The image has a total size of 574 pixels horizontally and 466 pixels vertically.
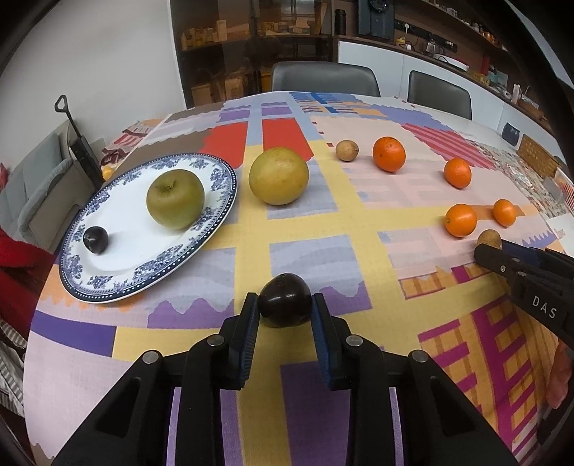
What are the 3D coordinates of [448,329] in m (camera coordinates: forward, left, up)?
(0.108, -0.109, -0.057)

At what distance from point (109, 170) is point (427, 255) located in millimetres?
1320

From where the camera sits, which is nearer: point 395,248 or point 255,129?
point 395,248

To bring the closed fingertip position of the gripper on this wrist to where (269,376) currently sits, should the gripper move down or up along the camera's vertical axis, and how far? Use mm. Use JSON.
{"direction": "down", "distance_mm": 36}

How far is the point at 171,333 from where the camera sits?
11.8 cm

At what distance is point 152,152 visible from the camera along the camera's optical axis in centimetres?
30.8

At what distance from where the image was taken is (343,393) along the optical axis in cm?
9.4

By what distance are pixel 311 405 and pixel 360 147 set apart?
11.53 inches

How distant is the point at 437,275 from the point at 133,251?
9.64 inches

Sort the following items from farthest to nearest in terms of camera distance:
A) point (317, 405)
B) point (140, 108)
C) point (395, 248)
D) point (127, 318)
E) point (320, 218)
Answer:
1. point (140, 108)
2. point (320, 218)
3. point (395, 248)
4. point (127, 318)
5. point (317, 405)

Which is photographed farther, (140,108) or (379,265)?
(140,108)

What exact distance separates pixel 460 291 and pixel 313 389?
12.6 cm

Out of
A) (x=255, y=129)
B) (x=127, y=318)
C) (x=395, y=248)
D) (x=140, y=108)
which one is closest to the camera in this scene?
(x=127, y=318)

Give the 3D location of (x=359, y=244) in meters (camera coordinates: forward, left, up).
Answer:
(0.158, -0.056, 0.000)

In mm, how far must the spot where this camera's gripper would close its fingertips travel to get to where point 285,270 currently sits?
24

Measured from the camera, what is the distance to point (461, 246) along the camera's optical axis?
15.2cm

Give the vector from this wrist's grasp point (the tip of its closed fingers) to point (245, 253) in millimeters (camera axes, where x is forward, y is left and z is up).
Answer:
(26, 28, 28)

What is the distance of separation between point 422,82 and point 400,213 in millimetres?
918

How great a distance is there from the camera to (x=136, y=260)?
150 millimetres

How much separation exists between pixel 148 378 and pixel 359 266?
13.8 cm

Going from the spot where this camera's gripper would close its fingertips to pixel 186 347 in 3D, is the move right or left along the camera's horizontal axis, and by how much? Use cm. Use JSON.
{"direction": "left", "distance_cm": 5.8}

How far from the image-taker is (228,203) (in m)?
0.173

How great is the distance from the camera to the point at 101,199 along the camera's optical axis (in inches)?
8.15

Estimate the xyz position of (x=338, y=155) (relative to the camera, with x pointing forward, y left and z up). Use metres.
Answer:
(0.234, -0.062, 0.102)

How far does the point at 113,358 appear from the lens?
101mm

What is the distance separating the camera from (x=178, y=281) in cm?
14.3

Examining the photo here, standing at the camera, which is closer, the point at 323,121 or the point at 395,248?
the point at 395,248
